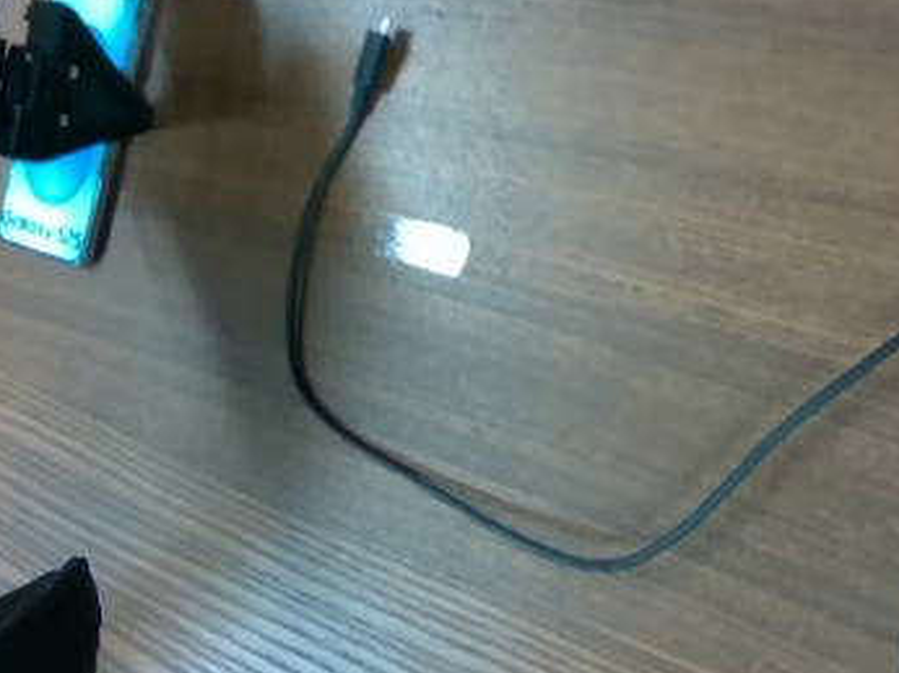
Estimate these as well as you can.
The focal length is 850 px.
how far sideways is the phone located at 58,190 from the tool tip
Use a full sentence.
The arm's lateral step to align the jaws with the phone located at 58,190 is 23 cm to the left.
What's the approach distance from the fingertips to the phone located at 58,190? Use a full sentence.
Along the gripper's pointing direction, the phone located at 58,190 lies ahead of the fingertips by 34 cm.
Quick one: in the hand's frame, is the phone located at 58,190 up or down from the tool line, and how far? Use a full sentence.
The gripper's vertical error to the phone located at 58,190, expressed in its own frame, is 5 cm down.
